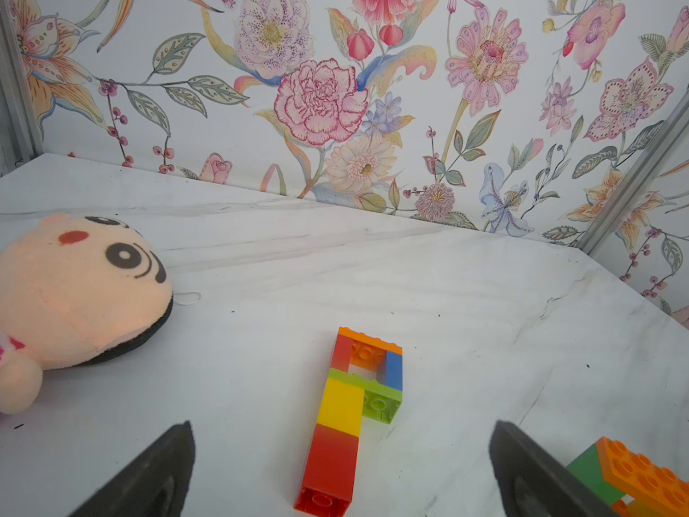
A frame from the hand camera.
Prompt: If something were placed exactly halfway between the orange brick located at (x=650, y=483) and the pink plush doll, would it appear to the right of the orange brick located at (x=650, y=483)?
Response: no

Prompt: After rotating the image 180 degrees, does the yellow brick located at (x=340, y=416) appear to the left of the pink plush doll?
Response: yes

Prompt: If air were blown at the orange brick located at (x=650, y=483) from the photo's middle outward, which way would the orange brick located at (x=650, y=483) be pushed, left or right?
Response: right

